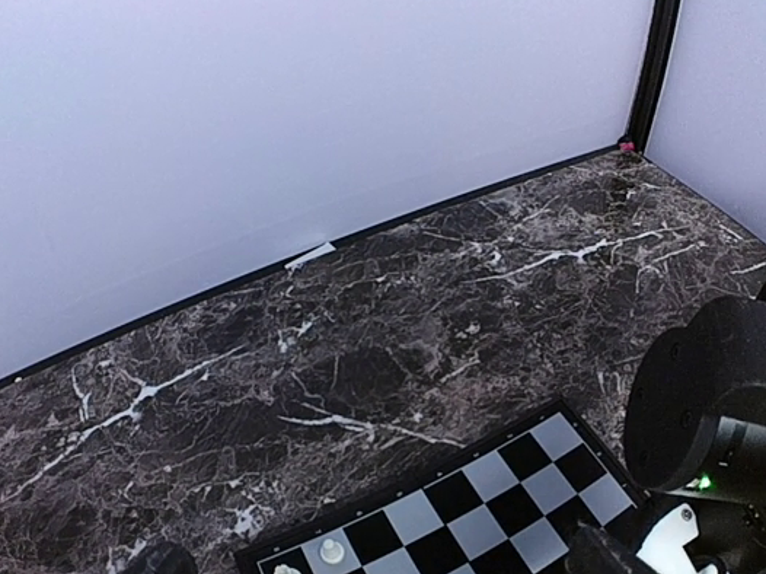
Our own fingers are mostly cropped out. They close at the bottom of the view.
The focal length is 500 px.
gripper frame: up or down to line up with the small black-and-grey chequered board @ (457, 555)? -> Move down.
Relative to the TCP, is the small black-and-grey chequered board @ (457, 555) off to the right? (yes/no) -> Yes
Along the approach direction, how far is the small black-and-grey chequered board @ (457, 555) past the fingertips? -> 0.146 m along the approach axis.
